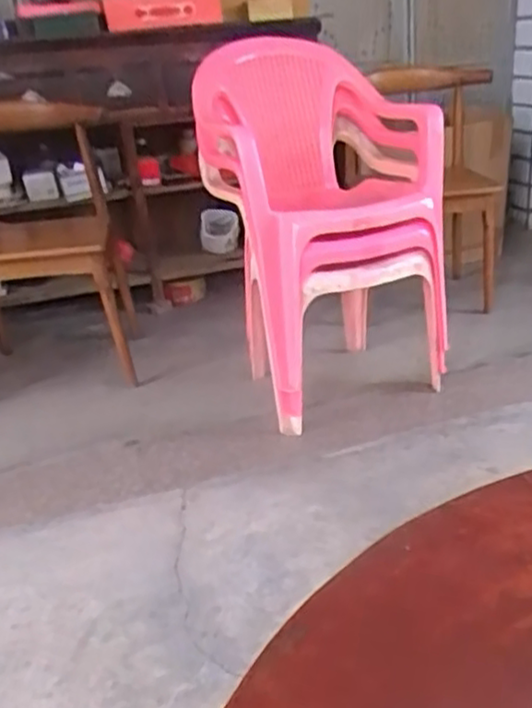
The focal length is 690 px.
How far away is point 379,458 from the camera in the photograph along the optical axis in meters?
1.545

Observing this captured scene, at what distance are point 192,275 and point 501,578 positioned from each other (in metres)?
2.129

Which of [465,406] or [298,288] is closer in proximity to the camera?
[298,288]

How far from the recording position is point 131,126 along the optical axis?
229.6 centimetres

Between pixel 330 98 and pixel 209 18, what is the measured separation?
514 millimetres

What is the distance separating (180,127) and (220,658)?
5.462 ft

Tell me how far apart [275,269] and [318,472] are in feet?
1.535

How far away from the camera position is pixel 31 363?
7.166 feet

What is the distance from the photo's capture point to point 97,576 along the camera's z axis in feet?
4.235

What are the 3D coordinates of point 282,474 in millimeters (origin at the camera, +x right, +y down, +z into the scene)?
(38, 273, 1546)

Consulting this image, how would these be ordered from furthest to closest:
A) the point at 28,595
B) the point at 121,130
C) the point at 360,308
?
the point at 121,130
the point at 360,308
the point at 28,595

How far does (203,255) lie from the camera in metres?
2.486

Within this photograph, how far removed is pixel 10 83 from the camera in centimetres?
204.9

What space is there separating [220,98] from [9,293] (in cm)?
88.9

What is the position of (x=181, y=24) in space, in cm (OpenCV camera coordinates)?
(-22.5, -90.5, 214.5)

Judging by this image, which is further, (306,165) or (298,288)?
(306,165)

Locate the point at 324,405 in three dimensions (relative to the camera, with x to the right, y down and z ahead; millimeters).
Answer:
(155, 138, 1824)

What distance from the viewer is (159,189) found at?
2.306m

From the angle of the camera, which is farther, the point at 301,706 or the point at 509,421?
the point at 509,421

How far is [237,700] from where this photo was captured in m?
0.389

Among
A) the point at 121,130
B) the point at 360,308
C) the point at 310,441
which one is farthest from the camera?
the point at 121,130

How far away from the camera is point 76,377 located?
2111mm

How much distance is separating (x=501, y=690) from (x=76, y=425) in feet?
5.457
